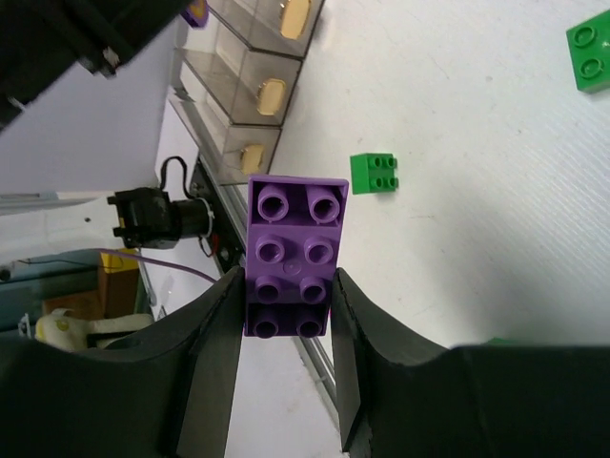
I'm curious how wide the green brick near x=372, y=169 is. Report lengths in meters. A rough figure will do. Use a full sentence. Edge to edge, the green brick near x=372, y=169 spans 0.04 m.
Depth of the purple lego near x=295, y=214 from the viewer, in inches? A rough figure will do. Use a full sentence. The range from the camera to the purple lego near x=295, y=214 is 5 in.
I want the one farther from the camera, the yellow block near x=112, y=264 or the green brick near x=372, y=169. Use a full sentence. Seen from the camera, of the yellow block near x=112, y=264 and the green brick near x=372, y=169 the further one is the yellow block.
